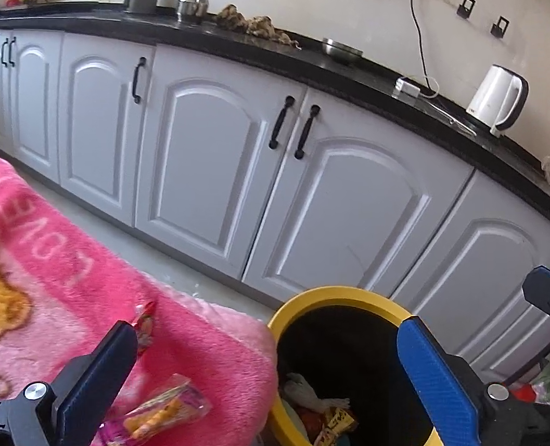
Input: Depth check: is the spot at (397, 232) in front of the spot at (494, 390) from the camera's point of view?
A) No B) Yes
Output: A
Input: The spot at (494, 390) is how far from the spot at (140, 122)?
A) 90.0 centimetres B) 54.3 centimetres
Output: A
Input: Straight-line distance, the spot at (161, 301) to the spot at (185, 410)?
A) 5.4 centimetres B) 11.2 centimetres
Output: B
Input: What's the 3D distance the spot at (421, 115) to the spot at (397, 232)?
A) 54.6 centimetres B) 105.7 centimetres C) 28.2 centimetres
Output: C
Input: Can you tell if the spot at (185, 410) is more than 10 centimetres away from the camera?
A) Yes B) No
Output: A
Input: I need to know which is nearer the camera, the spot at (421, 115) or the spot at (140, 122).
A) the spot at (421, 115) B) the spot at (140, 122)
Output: A
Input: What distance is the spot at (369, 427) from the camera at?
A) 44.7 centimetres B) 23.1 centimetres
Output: A
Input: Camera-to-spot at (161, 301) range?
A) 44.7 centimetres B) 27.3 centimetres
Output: B
